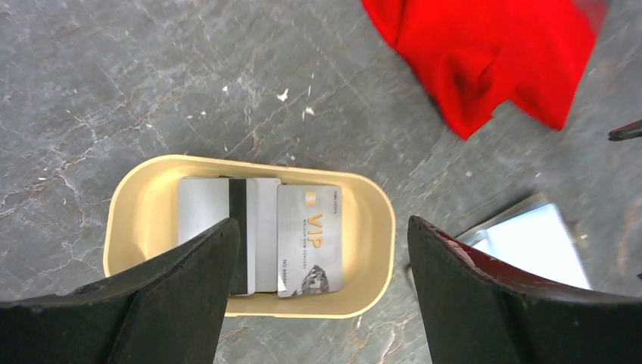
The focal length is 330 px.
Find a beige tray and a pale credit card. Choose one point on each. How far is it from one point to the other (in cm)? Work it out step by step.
Beige tray: pixel (143, 219), depth ~ 23.6 cm
Pale credit card: pixel (310, 262), depth ~ 25.8 cm
Difference in the image plane ~ 12.5 cm
Depth difference = 25.8 - 23.6 = 2.2 cm
Straight-line distance = sqrt(difference in the image plane**2 + depth difference**2) = sqrt(12.5**2 + 2.2**2) = 12.7 cm
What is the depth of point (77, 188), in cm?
23.3
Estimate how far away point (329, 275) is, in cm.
26.3
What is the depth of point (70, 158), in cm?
23.3
